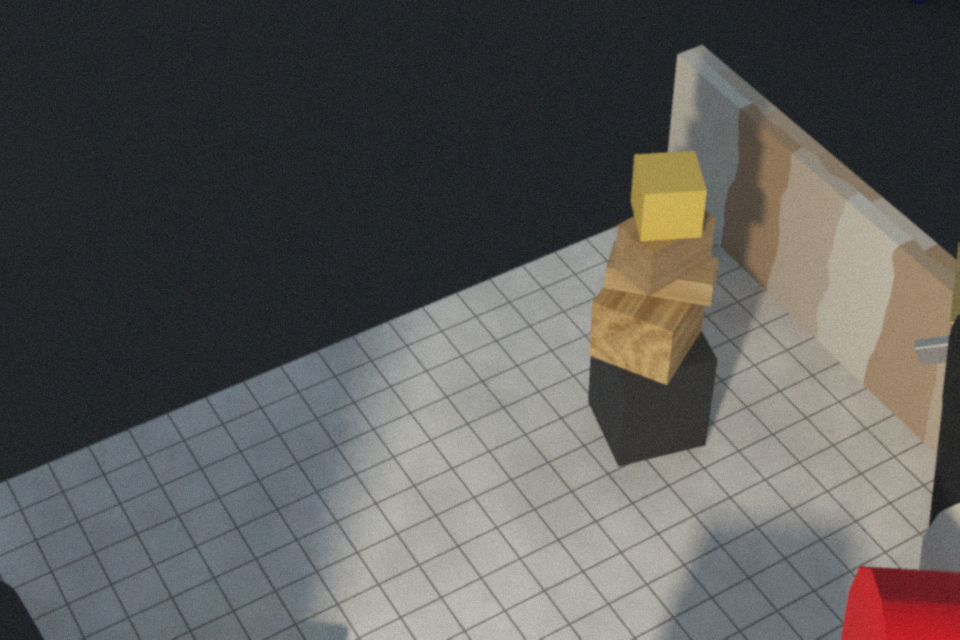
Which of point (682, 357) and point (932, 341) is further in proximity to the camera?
point (682, 357)

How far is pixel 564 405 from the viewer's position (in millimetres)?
992

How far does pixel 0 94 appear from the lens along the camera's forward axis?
263.0 centimetres

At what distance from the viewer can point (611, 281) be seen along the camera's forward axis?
2.915 ft

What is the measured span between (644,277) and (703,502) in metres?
0.156

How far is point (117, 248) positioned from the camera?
7.754 ft

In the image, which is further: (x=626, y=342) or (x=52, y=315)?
(x=52, y=315)

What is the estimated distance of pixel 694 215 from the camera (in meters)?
0.841

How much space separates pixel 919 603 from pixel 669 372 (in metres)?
0.371

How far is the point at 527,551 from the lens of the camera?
914 mm

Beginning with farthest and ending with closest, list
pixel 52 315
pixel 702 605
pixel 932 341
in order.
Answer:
pixel 52 315 > pixel 702 605 > pixel 932 341

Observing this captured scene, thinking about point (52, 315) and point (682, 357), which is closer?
point (682, 357)

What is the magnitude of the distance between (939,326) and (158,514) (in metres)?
0.463

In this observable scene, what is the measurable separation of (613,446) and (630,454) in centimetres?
1.2

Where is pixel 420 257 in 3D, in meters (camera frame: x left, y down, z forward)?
(0.087, -0.091, 2.344)

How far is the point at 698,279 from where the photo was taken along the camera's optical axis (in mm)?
876

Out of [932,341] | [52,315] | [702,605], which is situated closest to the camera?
[932,341]

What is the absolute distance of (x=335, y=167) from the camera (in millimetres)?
2491

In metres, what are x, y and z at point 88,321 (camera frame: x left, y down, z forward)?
(0.552, 0.002, 2.257)

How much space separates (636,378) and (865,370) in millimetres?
175

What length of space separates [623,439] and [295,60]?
1863 mm

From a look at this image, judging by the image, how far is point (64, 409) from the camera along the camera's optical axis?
2.140 meters

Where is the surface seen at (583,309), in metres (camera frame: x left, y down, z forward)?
(-0.068, -0.007, 1.051)
